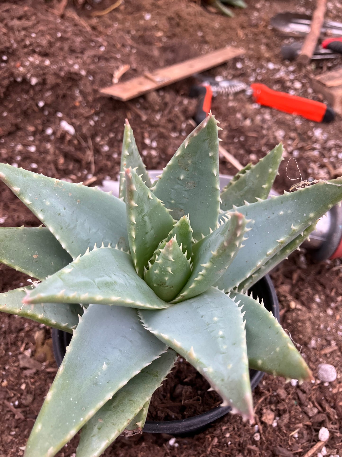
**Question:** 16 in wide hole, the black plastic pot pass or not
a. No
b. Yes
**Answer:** b. Yes

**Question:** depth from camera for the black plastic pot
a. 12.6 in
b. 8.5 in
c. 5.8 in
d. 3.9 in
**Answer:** a. 12.6 in

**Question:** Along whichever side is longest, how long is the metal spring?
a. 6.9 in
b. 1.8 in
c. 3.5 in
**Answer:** b. 1.8 in

